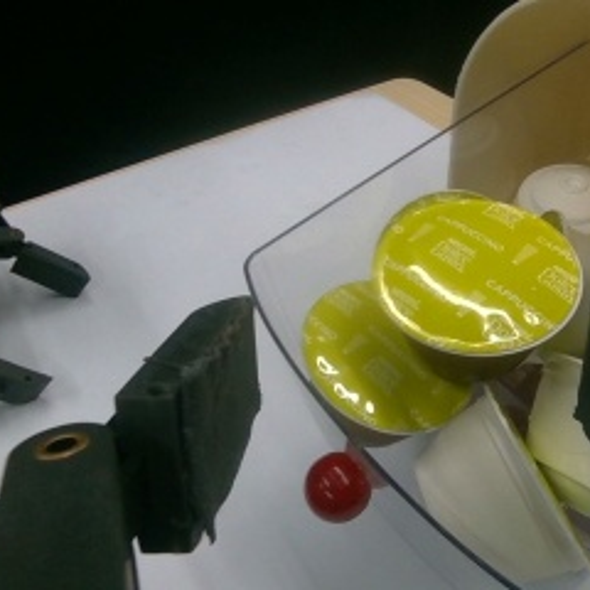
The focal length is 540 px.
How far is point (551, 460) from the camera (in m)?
0.13
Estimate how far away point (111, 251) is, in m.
0.37
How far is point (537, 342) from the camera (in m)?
0.12
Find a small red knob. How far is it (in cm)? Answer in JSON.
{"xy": [338, 487], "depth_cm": 13.1}
